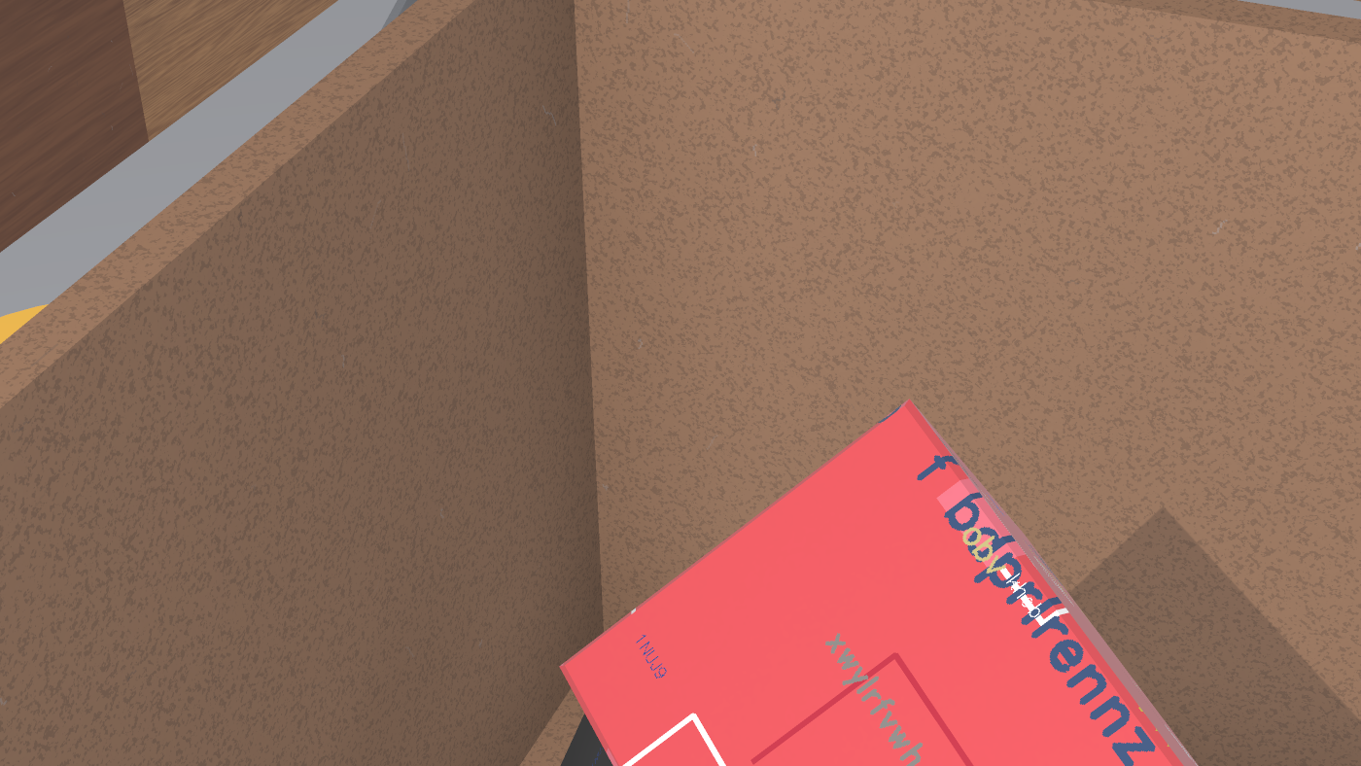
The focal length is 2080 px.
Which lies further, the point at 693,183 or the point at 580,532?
the point at 580,532

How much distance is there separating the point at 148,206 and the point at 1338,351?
15.07 inches

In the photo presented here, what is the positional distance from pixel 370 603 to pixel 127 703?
0.220ft

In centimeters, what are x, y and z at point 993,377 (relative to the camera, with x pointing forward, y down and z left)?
(37.5, -0.1, -5.6)

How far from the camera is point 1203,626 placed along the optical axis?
1.270 feet

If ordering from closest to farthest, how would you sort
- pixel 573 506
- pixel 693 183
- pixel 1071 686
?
pixel 1071 686
pixel 693 183
pixel 573 506

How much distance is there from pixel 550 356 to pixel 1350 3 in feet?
1.42

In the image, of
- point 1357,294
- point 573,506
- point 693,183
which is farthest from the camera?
point 573,506

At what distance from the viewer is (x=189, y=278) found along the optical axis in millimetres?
273

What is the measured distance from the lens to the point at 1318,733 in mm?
390

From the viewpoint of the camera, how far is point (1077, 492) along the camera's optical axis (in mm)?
382

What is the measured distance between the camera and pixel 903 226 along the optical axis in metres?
0.36

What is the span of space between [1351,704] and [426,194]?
0.638 feet

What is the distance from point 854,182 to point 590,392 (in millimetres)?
80

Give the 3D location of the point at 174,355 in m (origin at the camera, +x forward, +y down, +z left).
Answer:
(0.274, -0.004, 0.067)

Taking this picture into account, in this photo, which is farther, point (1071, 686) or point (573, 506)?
point (573, 506)

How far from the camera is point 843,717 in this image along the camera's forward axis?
20.0cm

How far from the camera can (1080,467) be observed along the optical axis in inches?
14.90

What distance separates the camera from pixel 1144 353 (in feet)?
1.18

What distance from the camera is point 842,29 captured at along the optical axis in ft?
1.14

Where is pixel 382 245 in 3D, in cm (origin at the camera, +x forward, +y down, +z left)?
(32.1, -2.1, 4.6)

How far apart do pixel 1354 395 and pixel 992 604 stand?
6.79 inches

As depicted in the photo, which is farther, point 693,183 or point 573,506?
point 573,506
